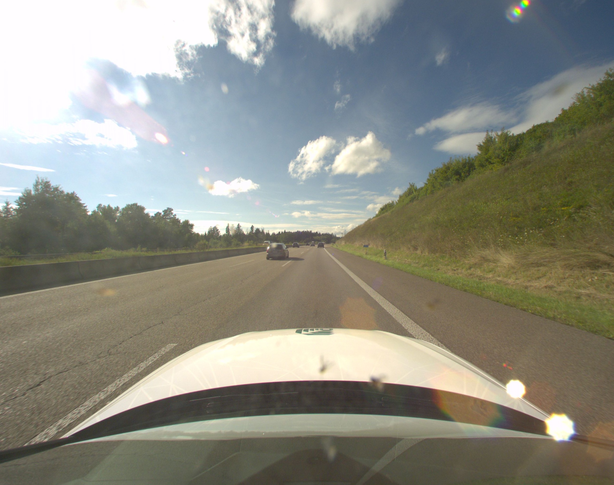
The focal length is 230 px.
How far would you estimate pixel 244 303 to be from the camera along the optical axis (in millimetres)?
5852

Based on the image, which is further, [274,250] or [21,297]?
[274,250]

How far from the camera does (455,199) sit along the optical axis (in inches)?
1009

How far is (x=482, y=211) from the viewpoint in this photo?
15.5 meters

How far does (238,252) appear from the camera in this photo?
31354 millimetres

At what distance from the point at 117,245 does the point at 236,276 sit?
232ft

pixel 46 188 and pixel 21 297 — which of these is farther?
pixel 46 188

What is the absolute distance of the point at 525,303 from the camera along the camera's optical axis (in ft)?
17.3

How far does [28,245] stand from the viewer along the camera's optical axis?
48779 mm

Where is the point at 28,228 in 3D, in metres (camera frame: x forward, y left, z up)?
(49.37, 60.73, 2.61)

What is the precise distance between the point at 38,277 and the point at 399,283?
13.7 metres

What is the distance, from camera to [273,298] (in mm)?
6327

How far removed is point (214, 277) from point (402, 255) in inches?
645

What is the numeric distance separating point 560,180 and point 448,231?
6532 millimetres

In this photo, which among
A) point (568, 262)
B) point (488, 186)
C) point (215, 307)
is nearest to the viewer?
point (215, 307)

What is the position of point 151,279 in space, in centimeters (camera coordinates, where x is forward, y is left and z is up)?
(1002, 698, -166)

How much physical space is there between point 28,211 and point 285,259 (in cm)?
6414

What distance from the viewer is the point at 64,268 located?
384 inches

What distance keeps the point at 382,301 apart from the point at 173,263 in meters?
16.5

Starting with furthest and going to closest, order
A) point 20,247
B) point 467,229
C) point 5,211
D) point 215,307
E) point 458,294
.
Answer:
1. point 5,211
2. point 20,247
3. point 467,229
4. point 458,294
5. point 215,307

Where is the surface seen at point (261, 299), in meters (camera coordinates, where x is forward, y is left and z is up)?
(6.26, 1.36, -1.56)

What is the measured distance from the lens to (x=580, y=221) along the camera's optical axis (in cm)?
892

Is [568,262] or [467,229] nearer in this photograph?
[568,262]
